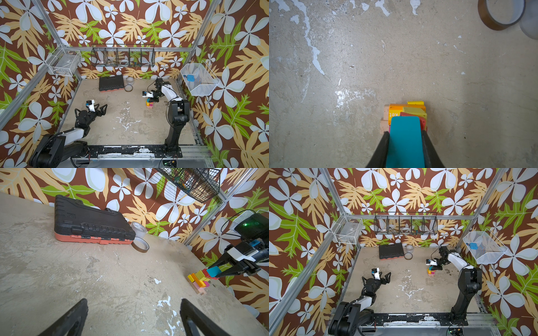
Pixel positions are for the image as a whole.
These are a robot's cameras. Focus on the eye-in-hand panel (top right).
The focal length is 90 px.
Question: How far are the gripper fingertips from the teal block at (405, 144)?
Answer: 0.7 in

